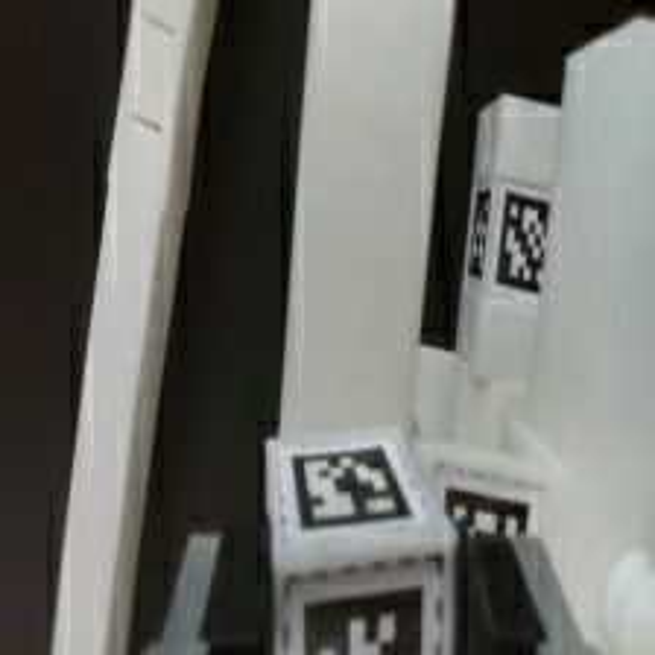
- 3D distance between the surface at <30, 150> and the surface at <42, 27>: 3.0 cm
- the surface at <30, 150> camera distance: 20.0 cm
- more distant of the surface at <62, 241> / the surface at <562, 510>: the surface at <62, 241>
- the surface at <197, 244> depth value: 20.4 cm
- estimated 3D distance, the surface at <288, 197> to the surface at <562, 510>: 13.0 cm
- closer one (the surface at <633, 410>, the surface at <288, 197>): the surface at <633, 410>
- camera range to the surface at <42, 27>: 19.6 cm
